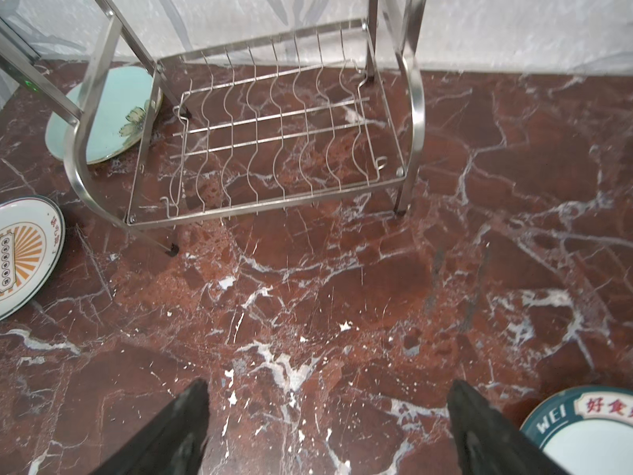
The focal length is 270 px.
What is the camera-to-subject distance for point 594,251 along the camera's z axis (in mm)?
299

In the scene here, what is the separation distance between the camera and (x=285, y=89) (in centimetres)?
45.8

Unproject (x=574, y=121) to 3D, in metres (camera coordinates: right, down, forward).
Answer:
(0.362, -0.152, 0.363)

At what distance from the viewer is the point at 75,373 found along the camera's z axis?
0.326 m

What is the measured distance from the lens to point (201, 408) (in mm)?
89

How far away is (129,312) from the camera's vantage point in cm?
34.6

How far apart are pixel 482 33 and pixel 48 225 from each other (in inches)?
27.79

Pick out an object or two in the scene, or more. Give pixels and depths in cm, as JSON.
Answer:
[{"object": "teal-rimmed plate", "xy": [613, 436], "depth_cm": 23.1}]

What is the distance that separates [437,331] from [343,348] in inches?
4.14

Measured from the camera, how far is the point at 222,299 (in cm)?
33.8

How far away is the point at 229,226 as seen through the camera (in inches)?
14.81

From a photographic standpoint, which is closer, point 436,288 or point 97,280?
point 436,288

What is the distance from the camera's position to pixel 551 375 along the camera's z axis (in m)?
0.262

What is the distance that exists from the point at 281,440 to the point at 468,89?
0.508 metres

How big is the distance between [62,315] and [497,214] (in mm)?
570

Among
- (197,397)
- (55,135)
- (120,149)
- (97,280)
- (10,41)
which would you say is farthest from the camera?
(10,41)

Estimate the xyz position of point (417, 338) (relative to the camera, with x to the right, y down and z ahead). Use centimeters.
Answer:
(11.1, 10.5, 29.1)

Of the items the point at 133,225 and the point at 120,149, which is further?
the point at 120,149
